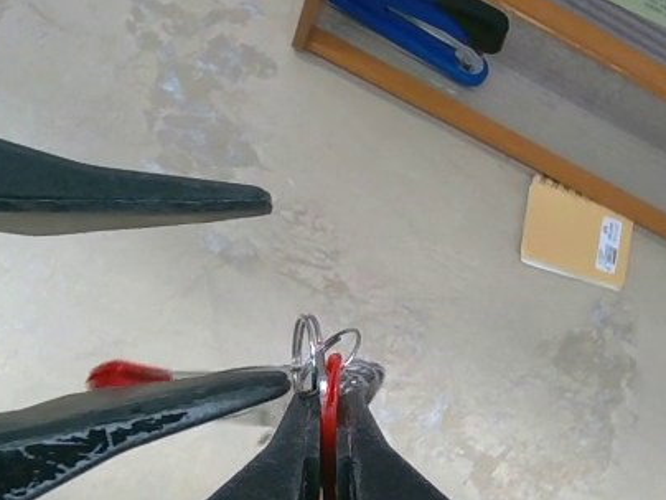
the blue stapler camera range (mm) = 542
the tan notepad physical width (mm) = 73
